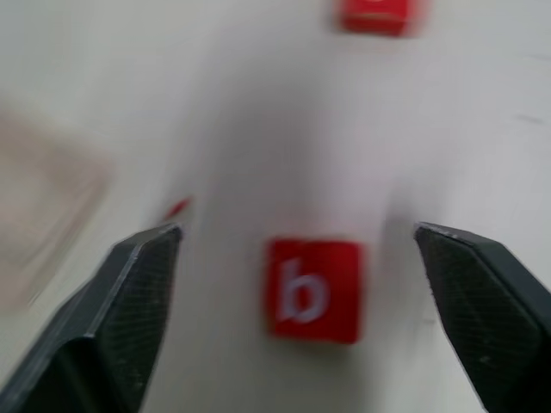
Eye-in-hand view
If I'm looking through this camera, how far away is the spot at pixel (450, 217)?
11.2 cm
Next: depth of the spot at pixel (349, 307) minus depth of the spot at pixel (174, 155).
-3.2 cm
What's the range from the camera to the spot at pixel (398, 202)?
11.5 cm
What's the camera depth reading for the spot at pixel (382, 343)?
9.8 cm
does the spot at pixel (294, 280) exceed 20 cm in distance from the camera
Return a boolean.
false
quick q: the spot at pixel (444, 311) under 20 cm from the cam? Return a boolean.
true
